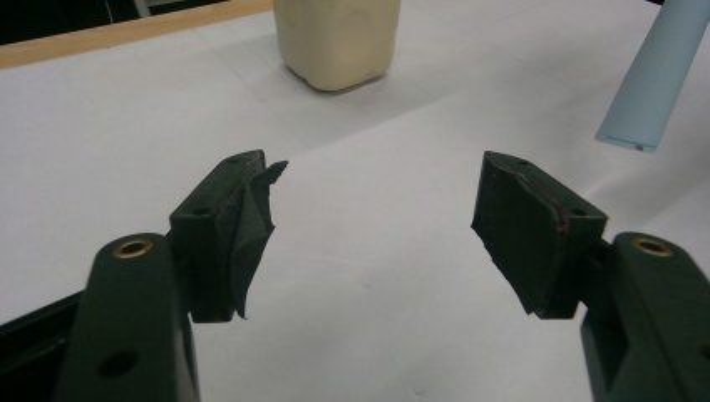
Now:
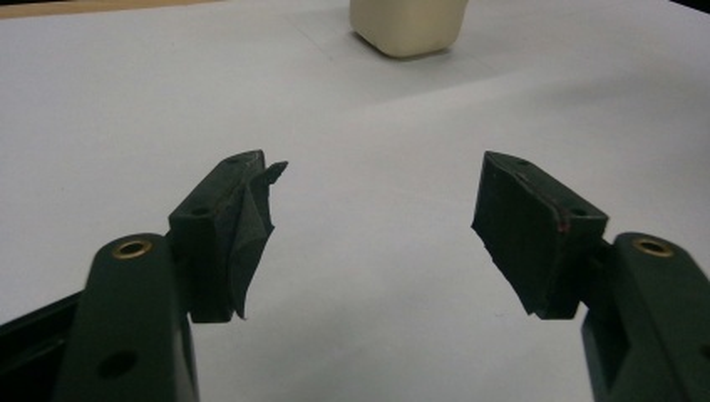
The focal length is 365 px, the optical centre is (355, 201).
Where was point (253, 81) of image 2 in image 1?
[179, 139]
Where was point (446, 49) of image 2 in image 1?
[381, 75]
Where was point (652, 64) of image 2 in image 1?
[589, 67]
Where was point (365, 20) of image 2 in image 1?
[294, 53]
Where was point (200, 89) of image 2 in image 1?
[122, 156]
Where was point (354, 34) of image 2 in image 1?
[285, 67]
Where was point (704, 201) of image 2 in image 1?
[630, 227]
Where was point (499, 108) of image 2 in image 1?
[435, 140]
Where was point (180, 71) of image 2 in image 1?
[100, 135]
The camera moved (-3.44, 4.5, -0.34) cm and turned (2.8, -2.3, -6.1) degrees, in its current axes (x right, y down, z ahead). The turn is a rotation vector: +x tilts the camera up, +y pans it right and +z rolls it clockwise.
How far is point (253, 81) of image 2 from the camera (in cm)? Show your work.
Same point in image 1: (179, 139)
Lens distortion: small
Corrected for the turn = (179, 139) rotated by (-2.8, 2.3, 6.1) degrees = (204, 141)
Disparity in y = 141 - 81 = 60 px
Pixels from centre = 141 - 201 = -60 px
Depth = (focal length * move down - pixels from centre * move ahead) / disparity = (365 * 4.5 - (-60) * (-0.34)) / 60 = (1642.5 - 20.4) / 60 = 1622.1 / 60 = 27.0 cm
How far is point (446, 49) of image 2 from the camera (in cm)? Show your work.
Same point in image 1: (381, 75)
Lens distortion: small
Corrected for the turn = (381, 75) rotated by (-2.8, 2.3, 6.1) degrees = (407, 98)
Disparity in y = 98 - 49 = 49 px
Pixels from centre = 98 - 201 = -103 px
Depth = (focal length * move down - pixels from centre * move ahead) / disparity = (365 * 4.5 - (-103) * (-0.34)) / 49 = (1642.5 - 35.02) / 49 = 1607.48 / 49 = 32.8 cm
